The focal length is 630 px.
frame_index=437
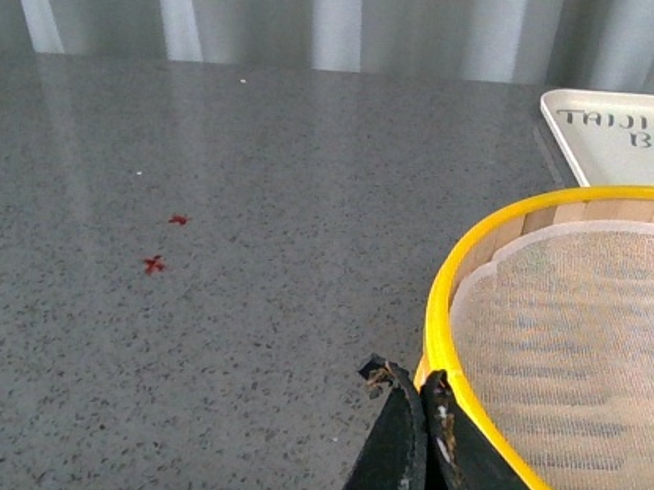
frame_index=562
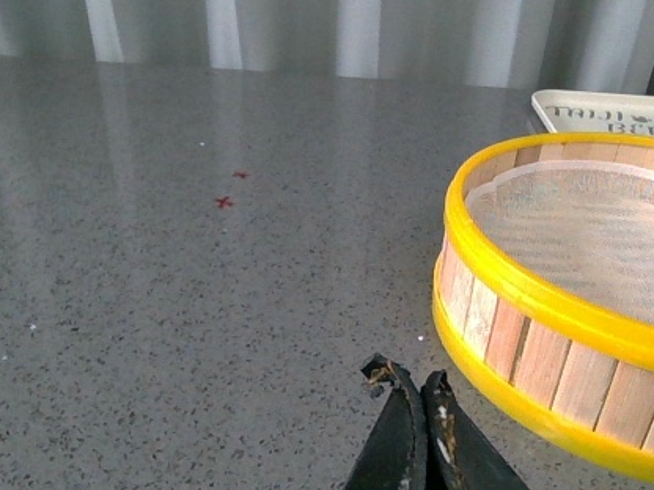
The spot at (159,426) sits 25.2 cm from the camera.
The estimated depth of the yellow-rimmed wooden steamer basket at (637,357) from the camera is 21.2 cm.
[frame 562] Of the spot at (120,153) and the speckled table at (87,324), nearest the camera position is the speckled table at (87,324).
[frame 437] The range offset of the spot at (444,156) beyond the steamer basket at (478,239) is 22.5 cm.
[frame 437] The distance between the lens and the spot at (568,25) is 60.1 cm.
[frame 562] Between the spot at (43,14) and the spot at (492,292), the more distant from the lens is the spot at (43,14).
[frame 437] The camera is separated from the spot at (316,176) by 44.4 cm.
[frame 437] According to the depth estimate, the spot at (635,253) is 29.8 cm from the camera.
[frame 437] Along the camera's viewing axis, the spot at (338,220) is 39.3 cm out.
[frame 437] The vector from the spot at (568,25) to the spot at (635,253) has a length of 38.1 cm.
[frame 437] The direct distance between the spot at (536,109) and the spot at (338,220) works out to 28.7 cm.
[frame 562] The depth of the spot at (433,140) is 56.4 cm.
